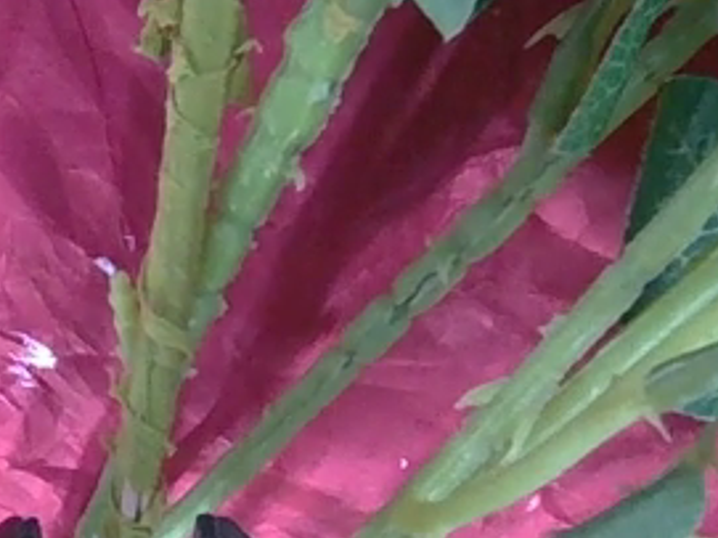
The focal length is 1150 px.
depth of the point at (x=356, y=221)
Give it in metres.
0.15
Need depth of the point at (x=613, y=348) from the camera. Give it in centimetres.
11
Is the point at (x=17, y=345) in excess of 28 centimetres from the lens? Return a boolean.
False
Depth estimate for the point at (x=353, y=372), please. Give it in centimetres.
14
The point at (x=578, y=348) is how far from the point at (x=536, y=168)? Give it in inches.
1
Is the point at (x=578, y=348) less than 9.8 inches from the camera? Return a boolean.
True
